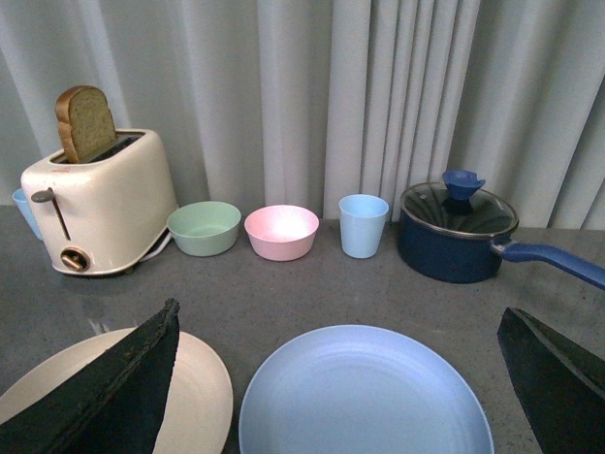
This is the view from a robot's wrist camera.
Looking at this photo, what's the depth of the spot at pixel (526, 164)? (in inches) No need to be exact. 26 in
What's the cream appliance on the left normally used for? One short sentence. It's used for toasting bread.
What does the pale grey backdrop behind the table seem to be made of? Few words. Fabric, like a hanging curtain
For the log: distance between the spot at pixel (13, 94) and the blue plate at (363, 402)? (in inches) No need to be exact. 28 in
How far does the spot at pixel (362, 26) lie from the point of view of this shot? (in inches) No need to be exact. 21 in
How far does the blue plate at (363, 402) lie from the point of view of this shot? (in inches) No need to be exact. 15 in
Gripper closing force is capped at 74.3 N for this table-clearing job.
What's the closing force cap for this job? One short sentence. The closing force cap is 74.3 N.
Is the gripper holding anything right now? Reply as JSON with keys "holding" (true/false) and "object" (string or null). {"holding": false, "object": null}
